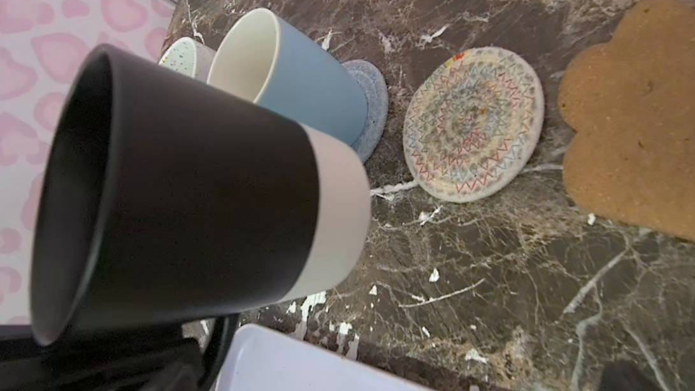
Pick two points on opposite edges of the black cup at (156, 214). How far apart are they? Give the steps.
Real size: about 12.8 cm
Endpoints: (42, 186), (353, 264)
Apparent size = sqrt((353 - 42)^2 + (264 - 186)^2) = 321 px
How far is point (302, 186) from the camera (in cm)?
16.7
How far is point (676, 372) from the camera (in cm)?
19.4
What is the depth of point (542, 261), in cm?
24.5
